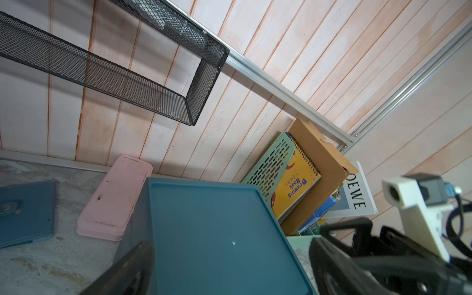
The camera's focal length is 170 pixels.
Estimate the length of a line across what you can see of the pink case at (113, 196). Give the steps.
True size ≈ 19.3 cm
Endpoints: (95, 237), (132, 157)
Size in the image = sqrt((132 - 95)^2 + (237 - 157)^2) = 88 px
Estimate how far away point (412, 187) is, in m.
0.191
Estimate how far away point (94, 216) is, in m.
0.313
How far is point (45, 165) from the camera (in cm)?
35.8
